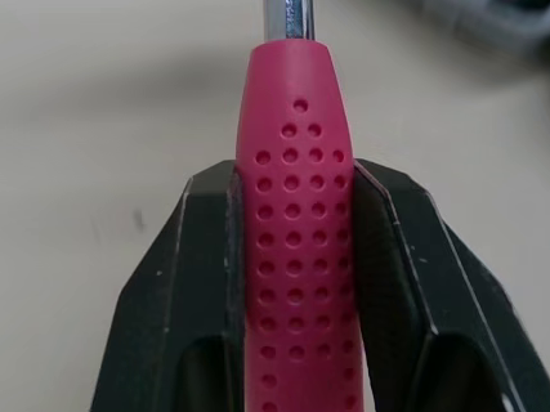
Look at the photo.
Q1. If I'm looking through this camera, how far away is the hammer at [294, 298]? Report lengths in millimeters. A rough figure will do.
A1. around 82 millimetres

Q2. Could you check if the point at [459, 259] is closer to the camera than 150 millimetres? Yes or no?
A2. yes

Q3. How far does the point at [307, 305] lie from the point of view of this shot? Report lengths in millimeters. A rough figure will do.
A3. around 82 millimetres

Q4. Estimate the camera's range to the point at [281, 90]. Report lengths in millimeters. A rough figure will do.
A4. around 85 millimetres

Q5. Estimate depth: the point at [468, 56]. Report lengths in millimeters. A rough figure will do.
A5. around 158 millimetres

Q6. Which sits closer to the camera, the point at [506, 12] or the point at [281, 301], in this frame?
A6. the point at [281, 301]

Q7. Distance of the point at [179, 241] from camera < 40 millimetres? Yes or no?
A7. no

